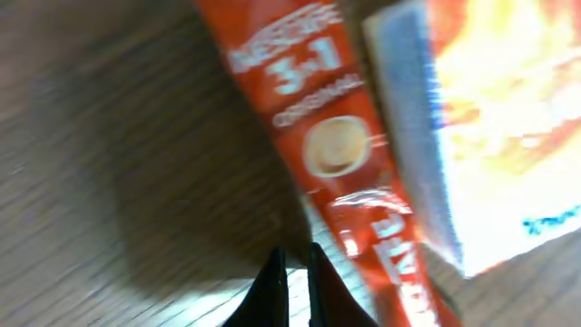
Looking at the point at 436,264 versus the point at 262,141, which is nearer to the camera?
the point at 262,141

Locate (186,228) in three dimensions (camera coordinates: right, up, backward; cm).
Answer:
(-3.0, -2.0, -8.7)

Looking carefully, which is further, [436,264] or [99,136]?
[436,264]

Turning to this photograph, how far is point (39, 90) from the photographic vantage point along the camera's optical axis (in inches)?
2.85

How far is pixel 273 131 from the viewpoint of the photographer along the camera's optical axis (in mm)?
77

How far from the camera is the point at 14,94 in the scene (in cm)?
7.2

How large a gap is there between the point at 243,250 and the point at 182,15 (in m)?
0.07

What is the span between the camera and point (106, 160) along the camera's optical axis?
7.9cm

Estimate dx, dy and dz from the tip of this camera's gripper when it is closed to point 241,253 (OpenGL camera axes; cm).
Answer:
(-1.5, 0.6, 0.2)

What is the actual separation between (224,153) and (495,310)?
12.6 cm

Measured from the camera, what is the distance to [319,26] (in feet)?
0.23

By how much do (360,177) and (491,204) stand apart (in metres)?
0.03

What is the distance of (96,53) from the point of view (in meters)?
0.07

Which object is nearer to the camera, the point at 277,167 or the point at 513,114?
the point at 513,114

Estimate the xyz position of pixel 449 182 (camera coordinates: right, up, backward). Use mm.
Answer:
(38, -5, -69)

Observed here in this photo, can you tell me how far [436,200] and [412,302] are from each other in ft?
0.12

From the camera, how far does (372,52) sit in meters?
0.08

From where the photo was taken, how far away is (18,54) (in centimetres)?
7.0

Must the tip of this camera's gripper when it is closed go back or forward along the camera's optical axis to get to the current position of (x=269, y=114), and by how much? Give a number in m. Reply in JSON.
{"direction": "back", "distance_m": 0.019}

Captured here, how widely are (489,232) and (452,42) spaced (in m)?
0.05

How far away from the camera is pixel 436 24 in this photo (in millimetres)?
60

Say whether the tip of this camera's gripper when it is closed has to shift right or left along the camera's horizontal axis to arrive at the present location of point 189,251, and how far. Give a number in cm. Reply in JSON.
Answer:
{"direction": "left", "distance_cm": 3.0}

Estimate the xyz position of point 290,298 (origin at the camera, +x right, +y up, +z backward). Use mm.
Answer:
(1, -46, -100)

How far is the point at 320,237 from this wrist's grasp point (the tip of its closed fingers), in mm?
15
